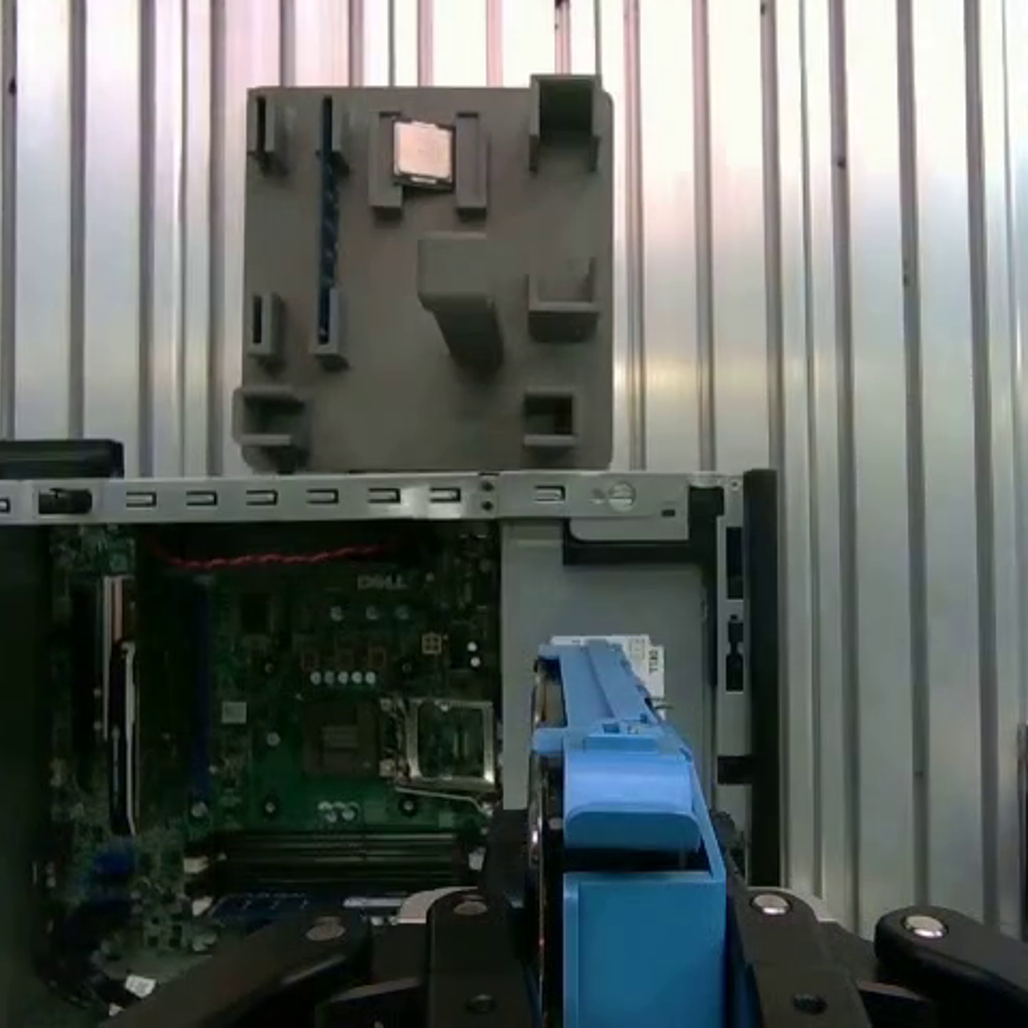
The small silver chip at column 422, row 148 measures 0.032 metres across.
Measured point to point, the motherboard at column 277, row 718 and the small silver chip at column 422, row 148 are 0.323 metres apart.
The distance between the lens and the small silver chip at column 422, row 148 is 0.469 metres.
